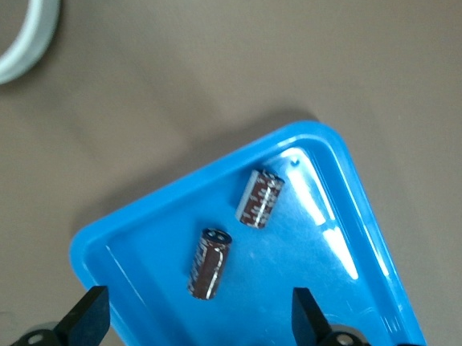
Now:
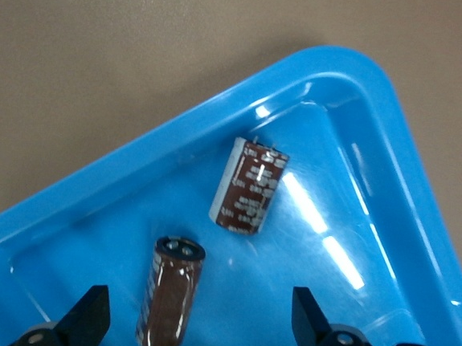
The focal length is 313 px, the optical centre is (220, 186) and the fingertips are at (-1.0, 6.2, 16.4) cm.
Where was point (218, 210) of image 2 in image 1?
[241, 213]
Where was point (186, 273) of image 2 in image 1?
[220, 250]
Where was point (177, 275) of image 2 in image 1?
[214, 252]
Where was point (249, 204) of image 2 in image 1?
[259, 210]
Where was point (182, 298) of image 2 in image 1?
[217, 266]
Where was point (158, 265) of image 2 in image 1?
[204, 245]
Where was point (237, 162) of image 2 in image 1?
[253, 186]
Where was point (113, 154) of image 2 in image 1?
[175, 182]
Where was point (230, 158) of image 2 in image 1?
[248, 182]
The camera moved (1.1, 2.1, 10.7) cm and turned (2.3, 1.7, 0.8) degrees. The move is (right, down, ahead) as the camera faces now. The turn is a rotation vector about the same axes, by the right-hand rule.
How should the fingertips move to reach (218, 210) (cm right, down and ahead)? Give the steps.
In image 1: (241, 213)
Lens distortion: small
Without the rotation = (241, 213) rotated by (-2.3, -1.7, -0.8) degrees = (232, 225)
Disparity in y = 225 − 210 = 15 px
Pixels from centre = 225 − 186 = 39 px
Depth = (focal length × move down − pixels from centre × move ahead) / disparity = (313 × 2.1 − 39 × 10.7) / 15 = (657.3 − 417.3) / 15 = 240 / 15 = 16.0 cm
Right of the camera = (x − centre x) × depth / focal length = (218 − 220) × 16.0 / 313 = -0.1 cm
Down from the camera = (y − centre y) × depth / focal length = (210 − 186) × 16.0 / 313 = 1.2 cm
From the fingertips = (right, down, depth) − fingertips = (-0.1, 1.2, 16.0) − (-1.0, 6.2, 16.4) = (0.9, -5.0, -0.4) cm
Would the fingertips close on that exact spot? no
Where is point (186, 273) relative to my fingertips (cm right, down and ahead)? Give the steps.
In image 1: (220, 250)
Lens distortion: small
Without the rotation = (220, 250) rotated by (-2.3, -1.7, -0.8) degrees = (212, 263)
Disparity in x = 212 − 186 = 26 px
Pixels from centre = 212 − 220 = -8 px
Depth = (focal length × move right − pixels from centre × move ahead) / disparity = (313 × 1.1 − (-8) × 10.7) / 26 = (344.3 − (-85.6)) / 26 = 429.9 / 26 = 16.5 cm
Right of the camera = (x − centre x) × depth / focal length = (186 − 220) × 16.5 / 313 = -1.8 cm
Down from the camera = (y − centre y) × depth / focal length = (273 − 186) × 16.5 / 313 = 4.6 cm
From the fingertips = (right, down, depth) − fingertips = (-1.8, 4.6, 16.5) − (-1.0, 6.2, 16.4) = (-0.8, -1.6, 0.1) cm
Would the fingertips close on that exact spot? maybe
